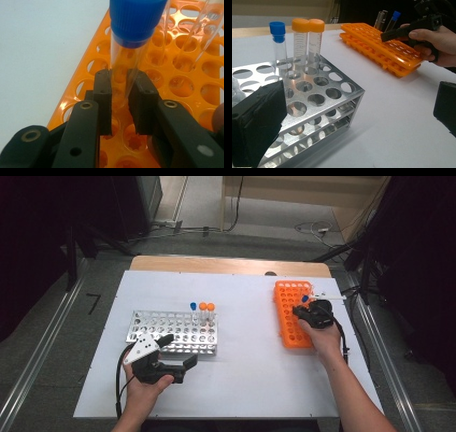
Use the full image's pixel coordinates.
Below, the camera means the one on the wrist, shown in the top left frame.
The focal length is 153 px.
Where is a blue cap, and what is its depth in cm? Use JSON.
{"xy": [135, 26], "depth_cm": 5.1}
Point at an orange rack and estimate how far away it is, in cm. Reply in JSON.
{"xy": [183, 80], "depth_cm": 11.7}
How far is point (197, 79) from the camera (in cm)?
11.5
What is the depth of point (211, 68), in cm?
12.0
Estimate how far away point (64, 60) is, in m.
0.200
